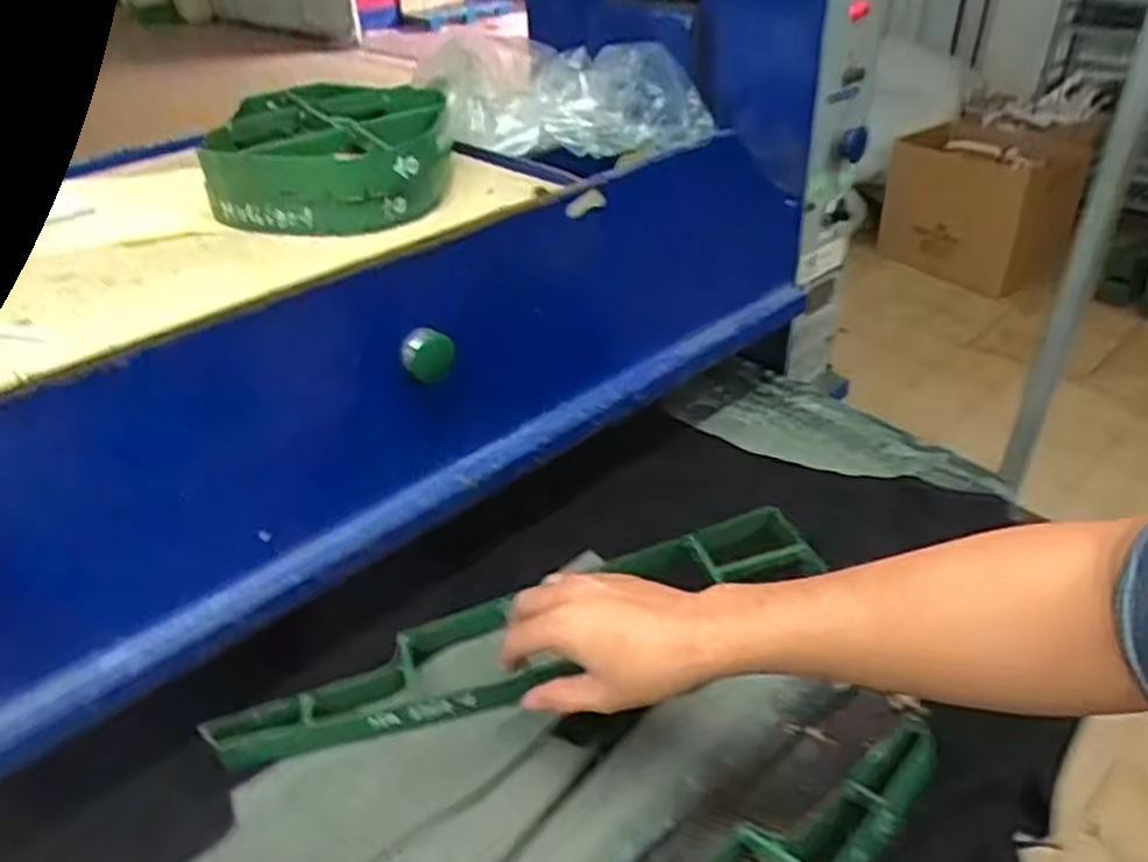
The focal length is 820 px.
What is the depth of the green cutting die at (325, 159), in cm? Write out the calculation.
Edges: (198, 159), (451, 159)
Actual span ~ 22.3 cm
Span in the image = 451 - 198 = 253 px
Distance from the camera = focal length * actual span / span in the image = 820 * 22.3 / 253 = 72.3 cm
